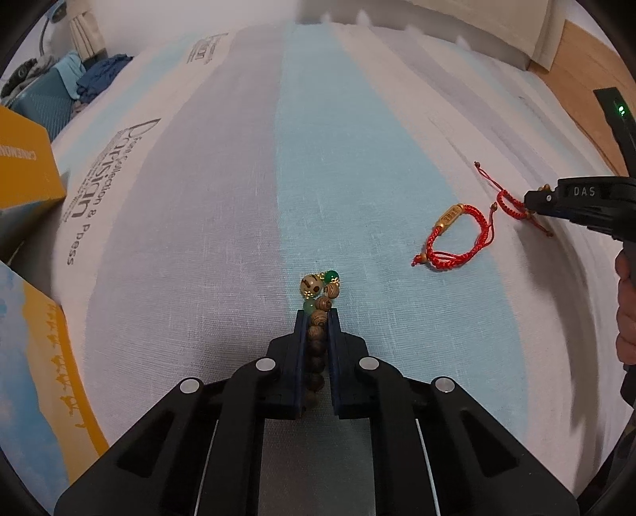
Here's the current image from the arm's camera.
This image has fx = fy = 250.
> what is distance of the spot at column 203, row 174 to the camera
Approx. 0.19 meters.
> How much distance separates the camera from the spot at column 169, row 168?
Approx. 0.20 meters.
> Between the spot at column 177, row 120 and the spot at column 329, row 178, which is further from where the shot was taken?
The spot at column 177, row 120.
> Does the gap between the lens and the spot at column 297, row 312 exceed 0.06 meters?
Yes.
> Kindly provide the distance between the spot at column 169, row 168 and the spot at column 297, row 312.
Approx. 0.20 meters.
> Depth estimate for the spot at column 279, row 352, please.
Approx. 0.09 meters.
